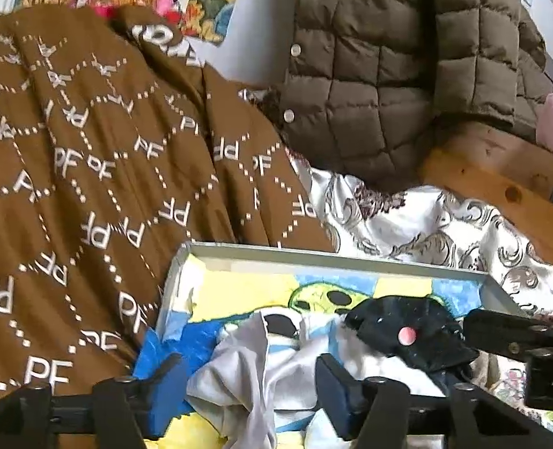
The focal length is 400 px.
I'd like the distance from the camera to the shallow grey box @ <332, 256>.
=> Approximately 42.8 centimetres.
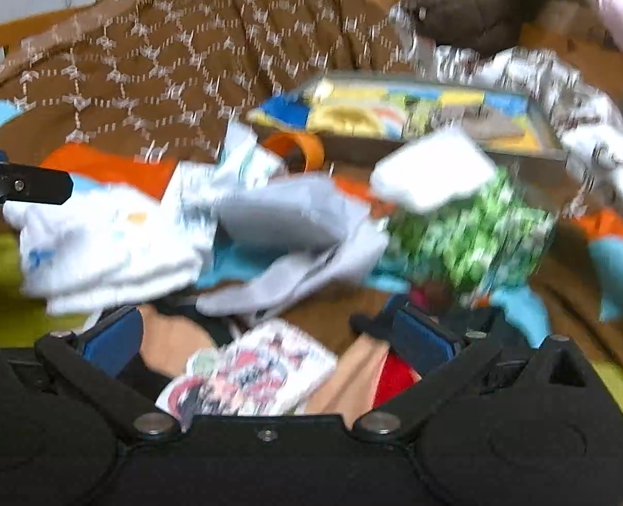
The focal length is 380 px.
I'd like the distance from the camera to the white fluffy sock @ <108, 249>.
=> Approximately 24.6 centimetres.
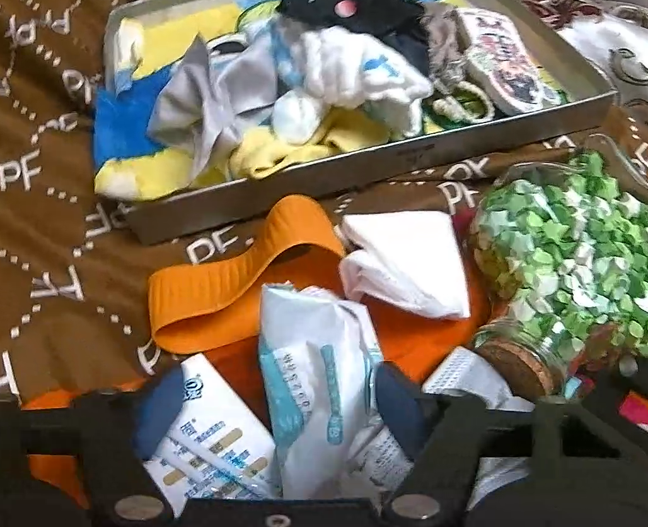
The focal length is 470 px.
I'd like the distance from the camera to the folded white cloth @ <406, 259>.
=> Approximately 22.4 centimetres.
